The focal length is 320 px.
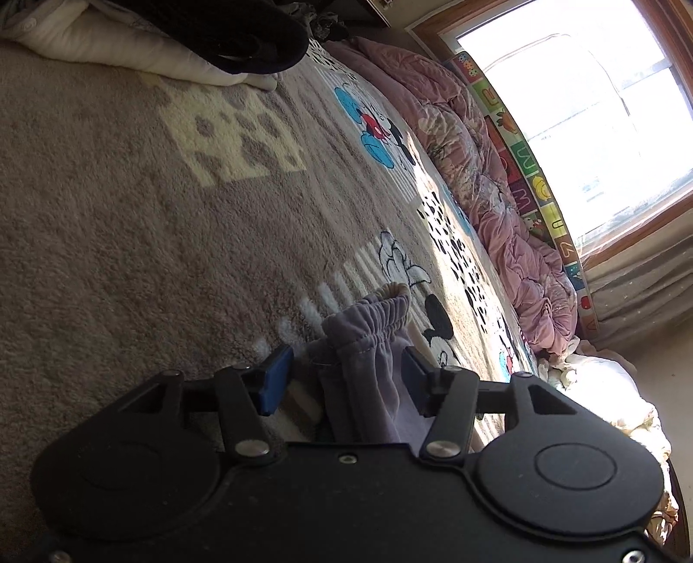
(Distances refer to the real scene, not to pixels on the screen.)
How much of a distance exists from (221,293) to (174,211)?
44mm

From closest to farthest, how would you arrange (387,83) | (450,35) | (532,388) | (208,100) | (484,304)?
(532,388) < (208,100) < (484,304) < (387,83) < (450,35)

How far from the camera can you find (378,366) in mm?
163

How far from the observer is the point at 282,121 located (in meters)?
0.253

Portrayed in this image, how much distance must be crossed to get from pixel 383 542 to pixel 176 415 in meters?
0.058

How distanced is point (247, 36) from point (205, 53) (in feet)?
0.091

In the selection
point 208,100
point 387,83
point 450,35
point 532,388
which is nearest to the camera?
point 532,388

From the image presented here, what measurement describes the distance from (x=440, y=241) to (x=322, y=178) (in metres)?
0.335

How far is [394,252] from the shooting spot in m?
0.346

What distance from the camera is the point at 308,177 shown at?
0.251 meters

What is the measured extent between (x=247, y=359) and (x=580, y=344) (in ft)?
5.691

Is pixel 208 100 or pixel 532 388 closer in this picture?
pixel 532 388

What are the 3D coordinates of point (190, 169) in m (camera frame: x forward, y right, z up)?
(0.148, -0.083, 0.058)

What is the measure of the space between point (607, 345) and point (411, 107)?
5.399 feet

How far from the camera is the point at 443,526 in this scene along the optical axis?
0.040 m

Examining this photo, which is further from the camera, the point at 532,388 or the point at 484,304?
the point at 484,304

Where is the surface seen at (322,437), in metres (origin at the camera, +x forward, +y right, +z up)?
(0.141, -0.012, -0.075)

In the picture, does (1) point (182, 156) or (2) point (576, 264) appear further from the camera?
(2) point (576, 264)

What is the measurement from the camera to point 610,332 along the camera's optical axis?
137.1 cm

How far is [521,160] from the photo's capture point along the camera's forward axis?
1287mm

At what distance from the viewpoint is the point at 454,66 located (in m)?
1.200

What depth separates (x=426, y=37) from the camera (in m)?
1.209

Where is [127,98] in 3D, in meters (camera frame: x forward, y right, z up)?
(0.124, -0.119, 0.098)
